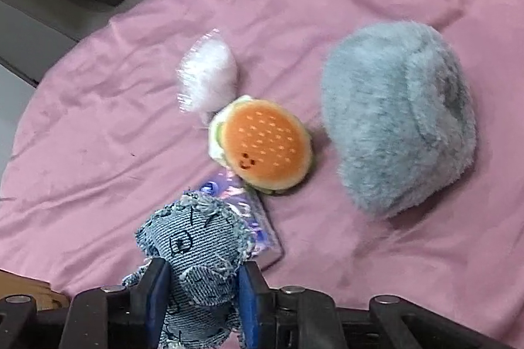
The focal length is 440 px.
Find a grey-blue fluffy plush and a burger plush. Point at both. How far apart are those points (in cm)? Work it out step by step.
Grey-blue fluffy plush: at (398, 117), depth: about 17.3 cm
Burger plush: at (255, 139), depth: about 25.8 cm
Offset across the image: about 5.3 cm
Depth offset = 25.8 - 17.3 = 8.5 cm
Distance = sqrt(offset across the image^2 + depth offset^2) = sqrt(5.3^2 + 8.5^2) = 10.0 cm
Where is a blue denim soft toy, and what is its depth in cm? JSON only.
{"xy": [203, 242], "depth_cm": 12.9}
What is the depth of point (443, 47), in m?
0.19
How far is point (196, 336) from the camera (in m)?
0.13
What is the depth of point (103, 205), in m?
0.42
